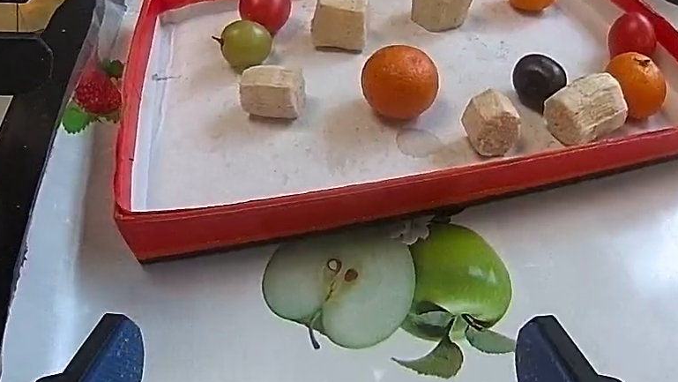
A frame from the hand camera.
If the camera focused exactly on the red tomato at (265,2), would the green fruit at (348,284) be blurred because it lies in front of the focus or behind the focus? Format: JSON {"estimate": "in front of the focus"}
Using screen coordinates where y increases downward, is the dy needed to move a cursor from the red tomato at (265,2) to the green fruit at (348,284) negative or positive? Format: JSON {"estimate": "positive"}
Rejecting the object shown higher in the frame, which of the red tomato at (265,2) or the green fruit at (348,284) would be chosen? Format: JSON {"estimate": "the green fruit"}
